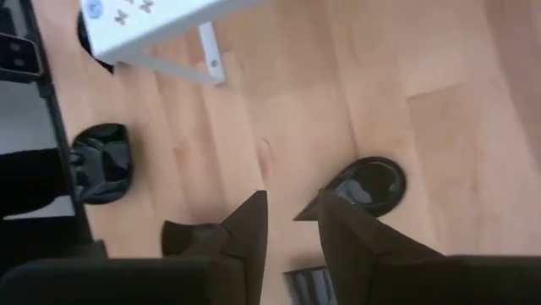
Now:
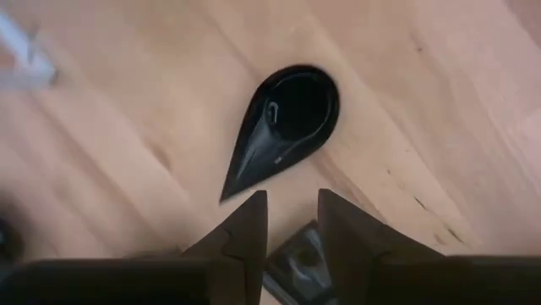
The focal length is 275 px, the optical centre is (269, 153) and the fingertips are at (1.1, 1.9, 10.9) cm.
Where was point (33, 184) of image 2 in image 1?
[163, 137]
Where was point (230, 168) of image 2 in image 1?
[312, 201]
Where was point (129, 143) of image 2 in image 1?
[245, 147]
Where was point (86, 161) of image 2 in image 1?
[209, 143]
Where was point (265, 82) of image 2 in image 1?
[360, 159]
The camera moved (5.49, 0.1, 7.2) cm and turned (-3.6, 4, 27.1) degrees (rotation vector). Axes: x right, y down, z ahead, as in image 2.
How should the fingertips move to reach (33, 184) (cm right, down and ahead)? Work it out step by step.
Match in image 1: (163, 137)
Lens distortion: small
With the camera's turn undone = (163, 137) rotated by (3.6, -4, -27.1) degrees = (141, 176)
Parallax in x = 141 - 33 = 108 px
Pixels from centre = 141 - 269 = -128 px
Depth = (focal length * move right - pixels from centre * move ahead) / parallax = (275 * 5.49 - (-128) * 7.2) / 108 = (1509.75 - (-921.6)) / 108 = 2431.35 / 108 = 22.5 cm
Right of the camera ~ -19.6 cm
Down from the camera ~ 2.5 cm
From the fingertips = (right, down, depth) - fingertips = (-19.6, 2.5, 22.5) - (1.1, 1.9, 10.9) = (-20.7, 0.6, 11.6) cm
Between the fingers? no
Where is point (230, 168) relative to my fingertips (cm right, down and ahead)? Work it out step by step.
Match in image 1: (312, 201)
Lens distortion: small
With the camera's turn undone = (312, 201) rotated by (3.6, -4, -27.1) degrees = (306, 164)
Parallax in x = 306 - 230 = 76 px
Pixels from centre = 306 - 269 = 37 px
Depth = (focal length * move right - pixels from centre * move ahead) / parallax = (275 * 5.49 - 37 * 7.2) / 76 = (1509.75 - 266.4) / 76 = 1243.35 / 76 = 16.4 cm
Right of the camera = (x - centre x) * depth / focal length = (230 - 269) * 16.4 / 275 = -2.3 cm
Down from the camera = (y - centre y) * depth / focal length = (168 - 153) * 16.4 / 275 = 0.9 cm
From the fingertips = (right, down, depth) - fingertips = (-2.3, 0.9, 16.4) - (1.1, 1.9, 10.9) = (-3.4, -1.0, 5.5) cm
Between the fingers? no
